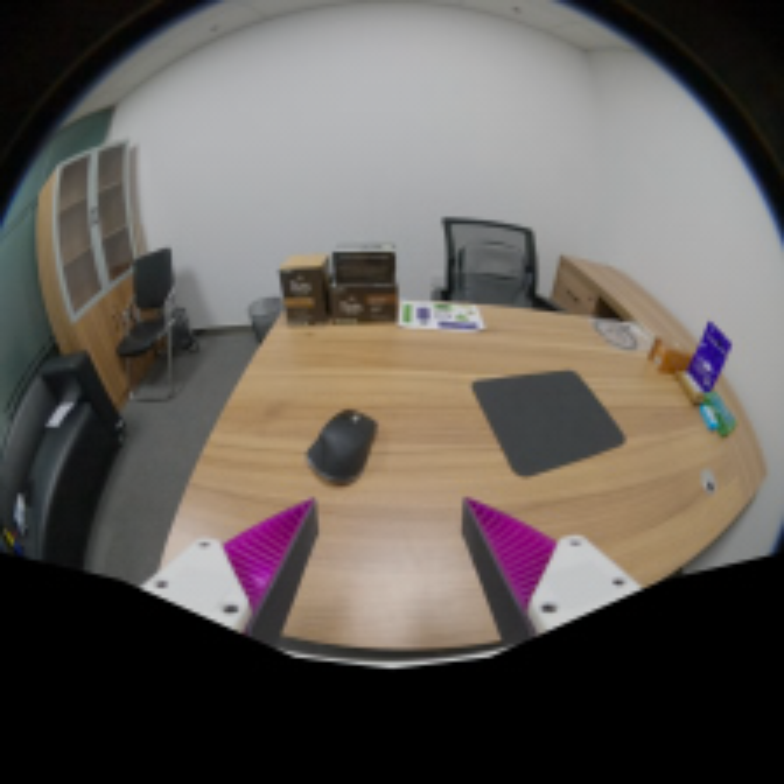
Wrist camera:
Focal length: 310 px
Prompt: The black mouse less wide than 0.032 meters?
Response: nope

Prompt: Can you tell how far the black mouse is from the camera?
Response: It's roughly 0.373 meters from the lens.

